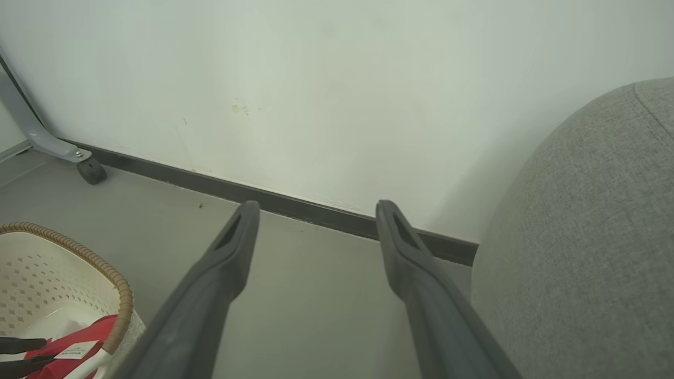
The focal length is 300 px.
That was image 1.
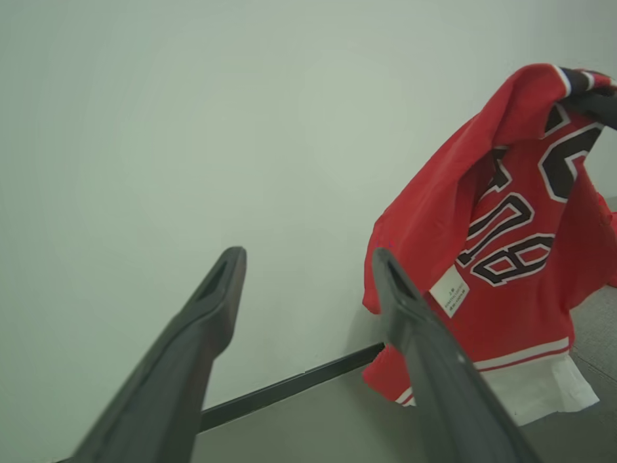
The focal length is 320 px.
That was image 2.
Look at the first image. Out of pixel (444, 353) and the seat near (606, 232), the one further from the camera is the seat near (606, 232).
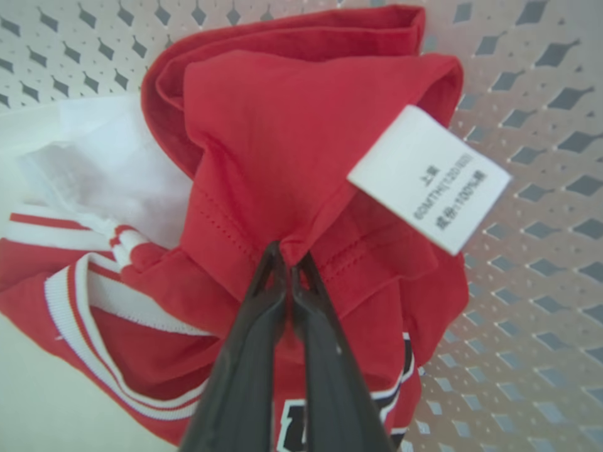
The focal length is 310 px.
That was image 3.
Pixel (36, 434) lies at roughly 143 millimetres from the camera.
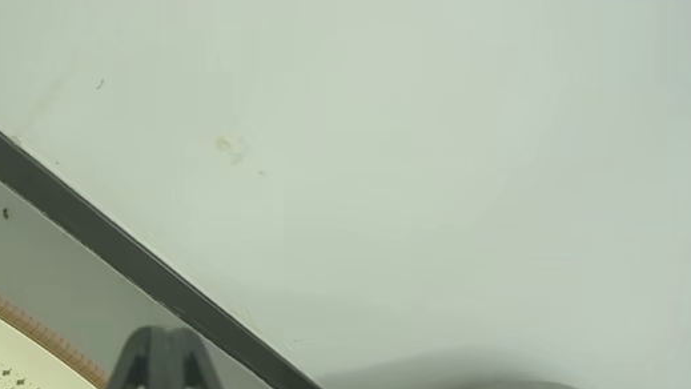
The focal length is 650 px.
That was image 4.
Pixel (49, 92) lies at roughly 593 millimetres from the camera.
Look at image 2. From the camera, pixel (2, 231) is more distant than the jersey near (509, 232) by 167 millimetres.
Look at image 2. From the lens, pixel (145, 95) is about 383 millimetres away.
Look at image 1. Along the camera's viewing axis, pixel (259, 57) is 398 millimetres out.
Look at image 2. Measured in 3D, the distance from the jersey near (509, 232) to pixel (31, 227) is 503 millimetres.
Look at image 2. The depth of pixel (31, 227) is 378 millimetres.
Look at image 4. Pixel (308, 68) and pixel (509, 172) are 207 millimetres apart.
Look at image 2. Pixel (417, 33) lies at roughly 506 millimetres from the camera.
